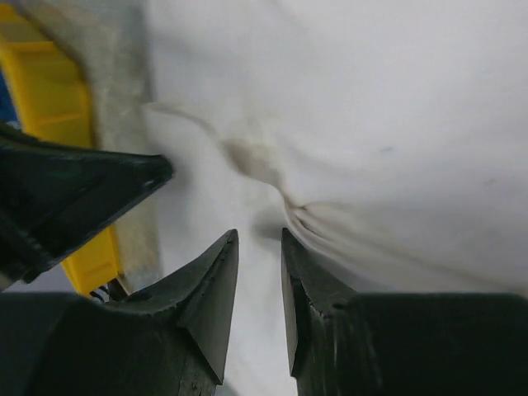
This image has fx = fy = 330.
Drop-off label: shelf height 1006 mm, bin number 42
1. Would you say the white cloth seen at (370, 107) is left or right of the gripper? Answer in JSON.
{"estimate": "right"}
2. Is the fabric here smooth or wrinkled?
Wrinkled
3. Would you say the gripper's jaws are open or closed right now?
Slightly open
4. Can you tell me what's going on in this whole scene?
A black two-fingered gripper is held over a white cloth that has a raised fold running across it. Another dark, pointed object reaches in from the left, and something bright yellow sits on a grey surface behind it. The picture is a bit blurry.
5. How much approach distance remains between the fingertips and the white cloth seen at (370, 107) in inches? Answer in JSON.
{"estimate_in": 0.7}
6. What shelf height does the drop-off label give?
The label gives a shelf height of 1006 mm.
